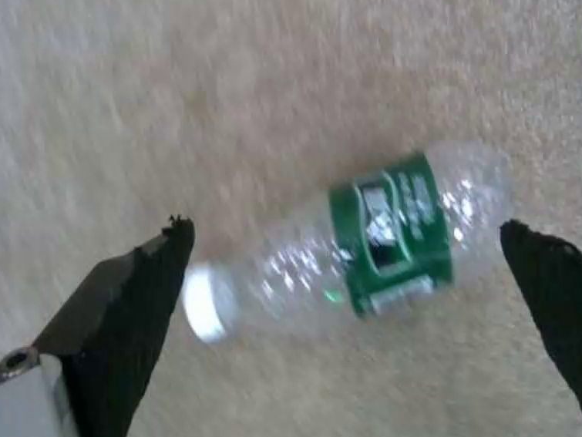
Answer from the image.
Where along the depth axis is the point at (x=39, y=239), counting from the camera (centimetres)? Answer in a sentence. From the lens, the point at (x=39, y=239) is about 26.7 centimetres away.
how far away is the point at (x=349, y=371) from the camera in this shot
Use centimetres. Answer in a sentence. The distance between the lens and the point at (x=349, y=371) is 24.3 centimetres.
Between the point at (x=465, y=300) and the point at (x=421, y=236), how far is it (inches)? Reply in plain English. Straight-line distance, the point at (x=421, y=236) to the point at (x=465, y=300): 2.9 inches.
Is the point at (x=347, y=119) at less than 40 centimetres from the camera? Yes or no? Yes
